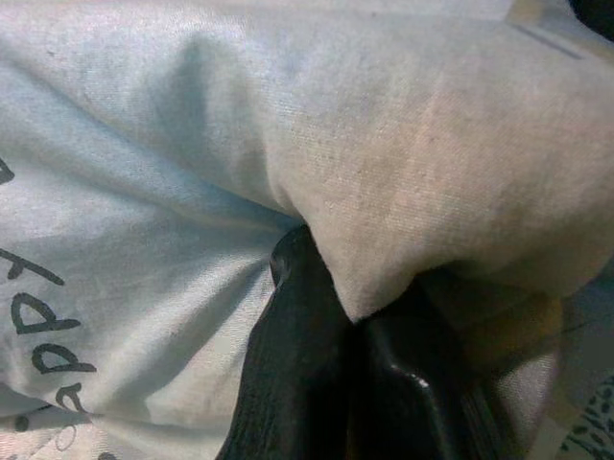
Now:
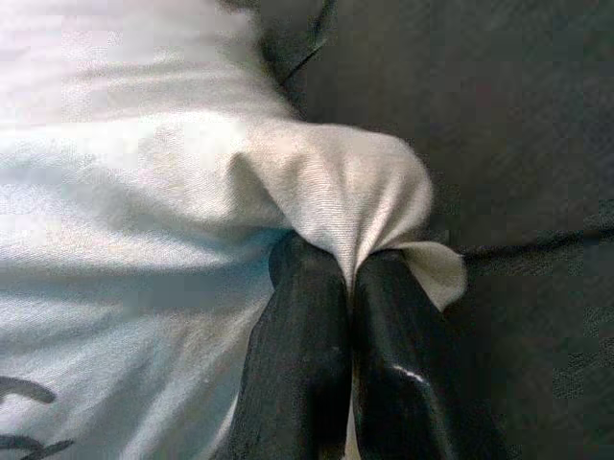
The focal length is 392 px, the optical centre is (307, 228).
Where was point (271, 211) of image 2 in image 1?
moved
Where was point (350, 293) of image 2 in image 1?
on the gripper
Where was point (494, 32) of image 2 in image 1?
out of view
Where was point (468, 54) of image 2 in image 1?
out of view
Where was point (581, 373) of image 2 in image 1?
out of view
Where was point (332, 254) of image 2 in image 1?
moved
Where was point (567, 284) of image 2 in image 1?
out of view
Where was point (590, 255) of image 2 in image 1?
out of view
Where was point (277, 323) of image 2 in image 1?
on the gripper
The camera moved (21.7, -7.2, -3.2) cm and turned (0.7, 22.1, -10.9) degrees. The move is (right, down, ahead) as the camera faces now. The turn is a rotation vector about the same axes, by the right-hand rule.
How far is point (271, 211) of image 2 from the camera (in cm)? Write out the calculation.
Match in image 1: it moved, so can't triangulate
Depth by eye ≈ 8.8 cm
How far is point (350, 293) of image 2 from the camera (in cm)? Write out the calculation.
Match in image 1: it moves with the camera, so can't triangulate
Depth by eye ≈ 7.7 cm
